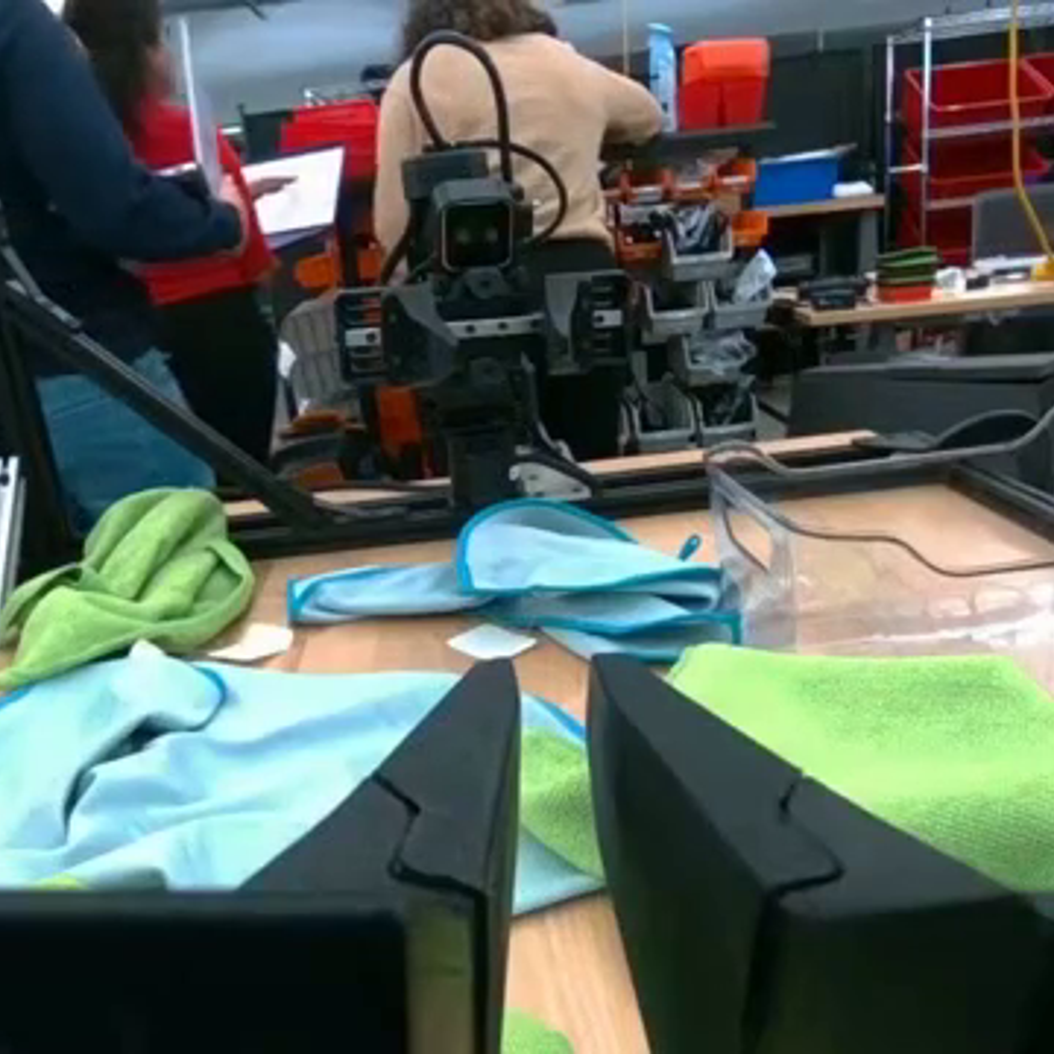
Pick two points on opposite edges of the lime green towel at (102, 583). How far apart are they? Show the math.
Real span ≈ 16.0 cm
Edges: (5, 605), (240, 554)
Apparent span = √((240 − 5)² + (605 − 554)²) = 240 px
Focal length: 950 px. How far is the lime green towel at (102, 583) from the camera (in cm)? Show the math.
Distance = focal length × real span ÷ apparent span = 950 × 16.0 ÷ 240 = 63.3 cm
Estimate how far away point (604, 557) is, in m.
0.59
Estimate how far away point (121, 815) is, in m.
0.40
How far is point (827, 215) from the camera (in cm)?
454.0
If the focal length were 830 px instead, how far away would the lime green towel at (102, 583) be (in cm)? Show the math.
Distance = focal length × real span ÷ apparent span = 830 × 16.0 ÷ 240 = 55.3 cm
